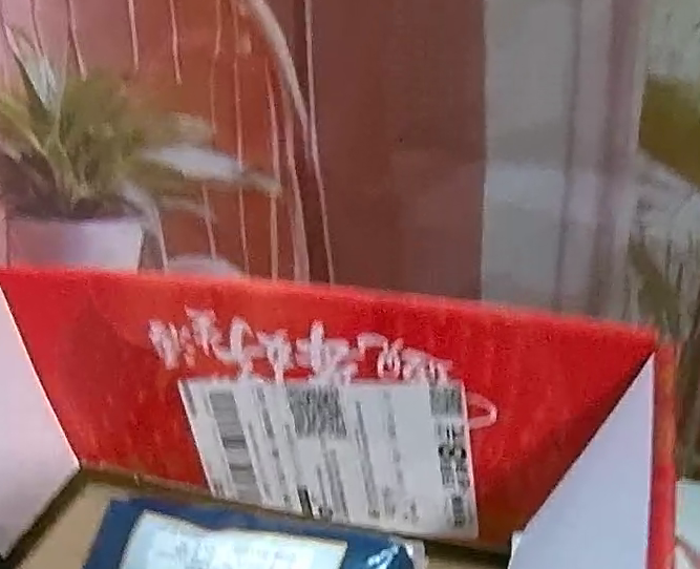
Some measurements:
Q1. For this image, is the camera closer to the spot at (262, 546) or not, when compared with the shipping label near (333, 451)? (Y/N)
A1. Y.

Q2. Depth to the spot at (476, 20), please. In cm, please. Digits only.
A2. 45.5

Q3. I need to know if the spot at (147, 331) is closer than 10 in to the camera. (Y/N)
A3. N.

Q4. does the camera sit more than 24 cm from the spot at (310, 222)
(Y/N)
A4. Y.

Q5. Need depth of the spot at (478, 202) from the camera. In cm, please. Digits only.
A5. 50.8

